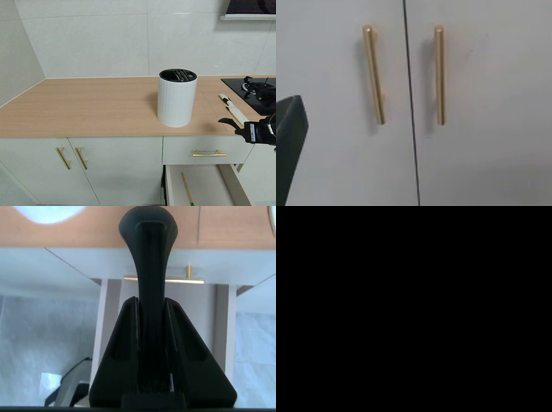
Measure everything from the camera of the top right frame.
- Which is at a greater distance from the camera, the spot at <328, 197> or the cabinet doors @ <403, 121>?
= spot at <328, 197>
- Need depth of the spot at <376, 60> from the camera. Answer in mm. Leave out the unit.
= 494
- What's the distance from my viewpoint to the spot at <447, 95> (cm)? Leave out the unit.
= 55.9
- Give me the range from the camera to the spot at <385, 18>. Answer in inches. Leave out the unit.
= 19.1
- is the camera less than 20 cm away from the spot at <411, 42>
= no
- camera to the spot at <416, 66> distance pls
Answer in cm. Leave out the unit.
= 53.0
